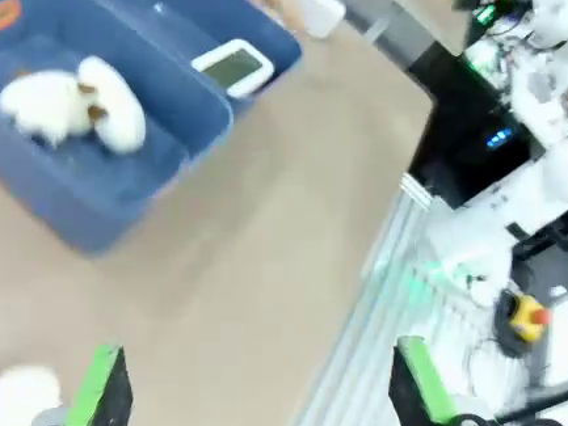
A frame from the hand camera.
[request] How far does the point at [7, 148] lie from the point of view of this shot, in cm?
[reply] 33.8 centimeters
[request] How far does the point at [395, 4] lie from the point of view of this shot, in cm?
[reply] 169.0 centimeters
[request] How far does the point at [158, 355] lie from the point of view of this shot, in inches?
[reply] 15.4 inches
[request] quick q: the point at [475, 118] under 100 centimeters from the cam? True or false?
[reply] false
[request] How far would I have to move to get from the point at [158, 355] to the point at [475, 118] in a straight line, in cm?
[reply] 168.8 centimeters
